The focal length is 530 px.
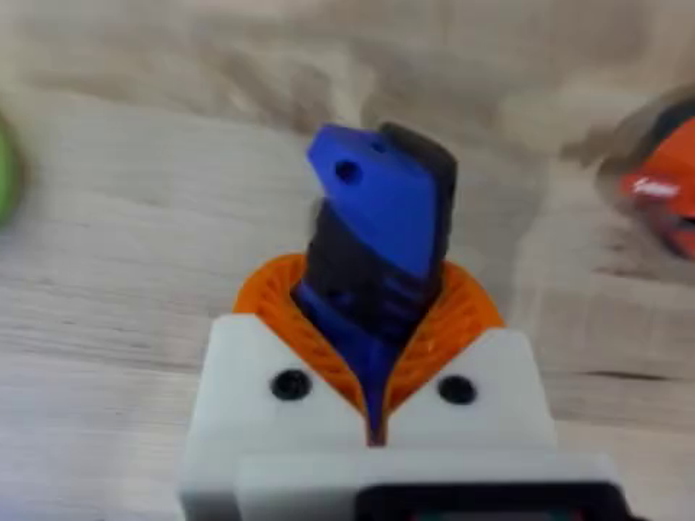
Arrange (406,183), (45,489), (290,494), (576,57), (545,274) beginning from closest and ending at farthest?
(290,494) < (406,183) < (576,57) < (545,274) < (45,489)

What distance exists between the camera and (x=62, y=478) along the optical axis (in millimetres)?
311

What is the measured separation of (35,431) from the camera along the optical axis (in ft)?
0.990

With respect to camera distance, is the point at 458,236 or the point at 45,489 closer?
the point at 458,236

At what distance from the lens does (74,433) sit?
0.303m

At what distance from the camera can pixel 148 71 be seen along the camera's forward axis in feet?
0.804

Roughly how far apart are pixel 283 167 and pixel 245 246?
0.046 meters

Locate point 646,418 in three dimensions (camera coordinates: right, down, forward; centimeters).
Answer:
(18.3, 9.7, 31.8)

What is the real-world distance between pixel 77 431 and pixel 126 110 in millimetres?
181

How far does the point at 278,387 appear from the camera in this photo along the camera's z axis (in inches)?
5.59

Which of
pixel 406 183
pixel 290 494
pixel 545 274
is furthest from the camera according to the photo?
pixel 545 274

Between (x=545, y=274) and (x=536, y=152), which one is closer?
(x=536, y=152)

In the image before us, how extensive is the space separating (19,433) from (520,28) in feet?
1.113

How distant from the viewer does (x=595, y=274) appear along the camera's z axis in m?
0.288

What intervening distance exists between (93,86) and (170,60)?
3.8 centimetres

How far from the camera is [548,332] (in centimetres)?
29.8

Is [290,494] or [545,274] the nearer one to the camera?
[290,494]

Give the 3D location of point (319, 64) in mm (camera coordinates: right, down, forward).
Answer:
(-13, -92, 247)

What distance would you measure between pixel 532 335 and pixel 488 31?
16.4 centimetres

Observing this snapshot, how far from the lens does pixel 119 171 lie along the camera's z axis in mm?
260

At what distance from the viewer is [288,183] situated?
0.870 feet

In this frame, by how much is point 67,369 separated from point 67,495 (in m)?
0.082

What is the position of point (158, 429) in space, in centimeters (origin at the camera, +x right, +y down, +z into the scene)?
(-10.7, 9.6, 30.5)
